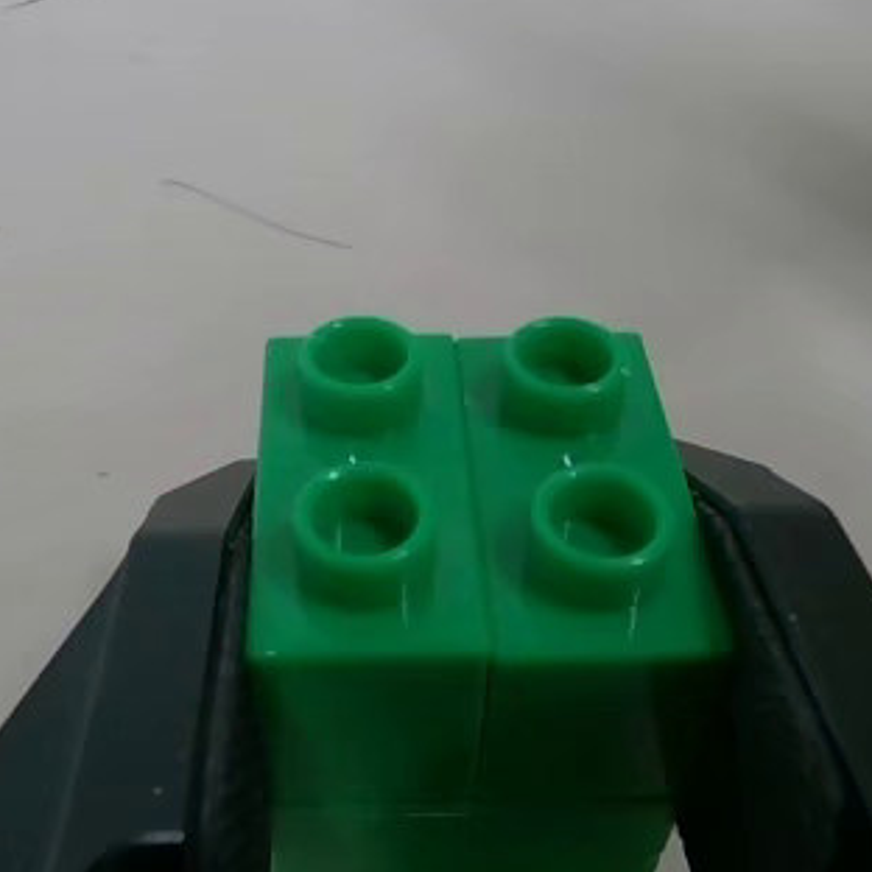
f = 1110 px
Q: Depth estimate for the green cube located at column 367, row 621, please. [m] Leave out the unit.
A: 0.070
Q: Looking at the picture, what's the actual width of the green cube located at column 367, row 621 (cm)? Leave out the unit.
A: 1.5
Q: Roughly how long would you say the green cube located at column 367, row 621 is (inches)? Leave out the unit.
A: 1.4
